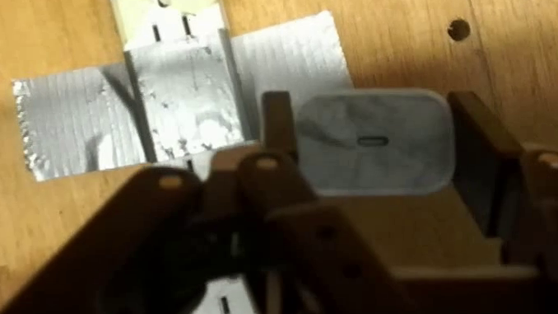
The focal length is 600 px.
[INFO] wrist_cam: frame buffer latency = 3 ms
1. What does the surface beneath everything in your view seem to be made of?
Wood
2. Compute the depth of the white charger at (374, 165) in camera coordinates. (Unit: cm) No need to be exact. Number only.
17
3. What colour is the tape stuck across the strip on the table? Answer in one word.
Silver
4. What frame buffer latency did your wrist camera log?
The logged frame buffer latency is 3 ms.
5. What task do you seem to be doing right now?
Plugging a charger into a power strip
